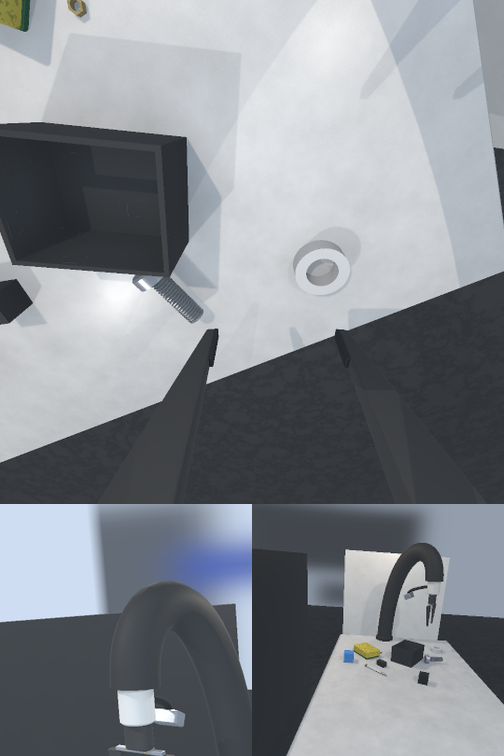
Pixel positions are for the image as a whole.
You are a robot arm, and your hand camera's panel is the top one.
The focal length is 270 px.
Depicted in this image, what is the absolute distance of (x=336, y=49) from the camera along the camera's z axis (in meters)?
0.20

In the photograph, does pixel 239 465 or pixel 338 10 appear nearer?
pixel 338 10

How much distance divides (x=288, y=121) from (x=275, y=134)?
15mm

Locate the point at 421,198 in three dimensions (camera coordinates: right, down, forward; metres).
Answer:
(0.159, -0.050, 0.247)

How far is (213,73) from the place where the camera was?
0.677 feet

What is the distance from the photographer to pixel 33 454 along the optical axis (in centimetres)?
180.8

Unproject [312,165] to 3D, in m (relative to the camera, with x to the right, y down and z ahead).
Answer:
(0.054, -0.077, 0.236)

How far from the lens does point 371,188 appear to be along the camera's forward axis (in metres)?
0.24

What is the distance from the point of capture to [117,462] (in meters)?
1.84

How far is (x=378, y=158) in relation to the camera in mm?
232

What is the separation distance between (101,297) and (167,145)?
0.687 feet

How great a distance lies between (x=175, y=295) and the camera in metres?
0.27

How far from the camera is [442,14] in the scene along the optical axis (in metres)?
0.19

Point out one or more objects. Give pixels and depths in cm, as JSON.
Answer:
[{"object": "nut", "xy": [81, 8], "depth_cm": 18.7}, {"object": "bolt", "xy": [171, 295], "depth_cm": 27.1}, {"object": "bin", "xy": [85, 195], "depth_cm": 25.0}]

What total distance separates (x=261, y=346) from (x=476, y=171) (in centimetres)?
28.9

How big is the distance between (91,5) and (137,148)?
0.12m
